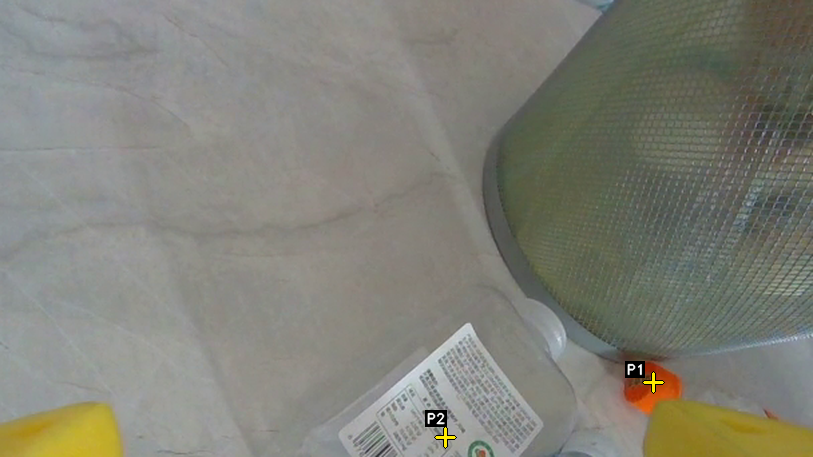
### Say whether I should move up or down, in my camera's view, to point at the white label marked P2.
down

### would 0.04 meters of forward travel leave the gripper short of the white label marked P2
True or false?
True.

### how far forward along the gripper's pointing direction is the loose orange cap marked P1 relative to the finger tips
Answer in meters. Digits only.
0.176

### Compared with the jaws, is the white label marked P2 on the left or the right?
right

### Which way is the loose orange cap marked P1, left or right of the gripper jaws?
right

